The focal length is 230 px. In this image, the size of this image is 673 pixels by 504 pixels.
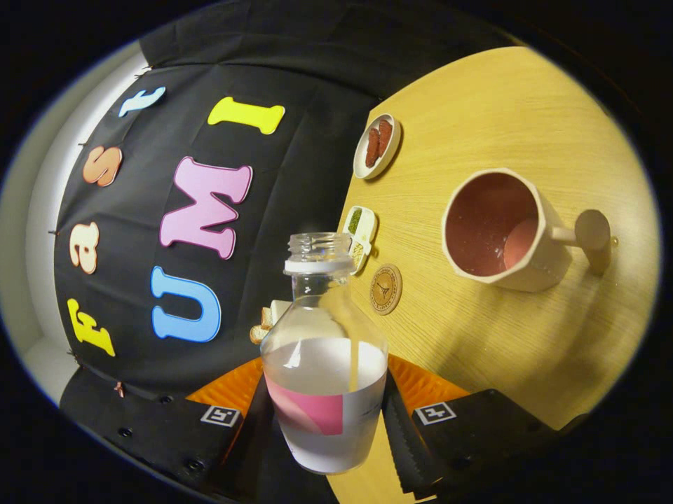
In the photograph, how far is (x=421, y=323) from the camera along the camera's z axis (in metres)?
0.298

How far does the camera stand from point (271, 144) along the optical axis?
70.7 cm

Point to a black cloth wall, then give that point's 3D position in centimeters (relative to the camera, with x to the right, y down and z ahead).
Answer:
(296,182), at (-13.6, -27.5, 74.5)

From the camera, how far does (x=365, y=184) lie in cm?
61.6

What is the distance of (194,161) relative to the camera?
62.1cm

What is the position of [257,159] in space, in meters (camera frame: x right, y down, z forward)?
(-0.267, -0.366, 0.696)

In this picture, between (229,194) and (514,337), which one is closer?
(514,337)

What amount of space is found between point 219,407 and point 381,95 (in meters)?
1.227

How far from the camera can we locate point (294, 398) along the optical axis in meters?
0.081

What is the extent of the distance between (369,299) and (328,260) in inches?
14.06

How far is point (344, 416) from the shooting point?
0.079m

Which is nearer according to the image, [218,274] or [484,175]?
[484,175]

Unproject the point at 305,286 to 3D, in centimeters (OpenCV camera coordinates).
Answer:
(-1.4, 1.8, 10.0)

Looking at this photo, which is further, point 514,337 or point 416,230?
point 416,230

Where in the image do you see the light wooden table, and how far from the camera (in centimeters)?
(507, 336), 17.6 centimeters

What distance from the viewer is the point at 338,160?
0.791 m

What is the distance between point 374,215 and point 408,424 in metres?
0.479

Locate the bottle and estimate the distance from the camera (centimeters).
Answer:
(324, 363), 8.5 centimeters

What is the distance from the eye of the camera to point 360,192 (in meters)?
0.626

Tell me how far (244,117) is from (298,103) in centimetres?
22.7

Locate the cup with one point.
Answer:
[499,230]
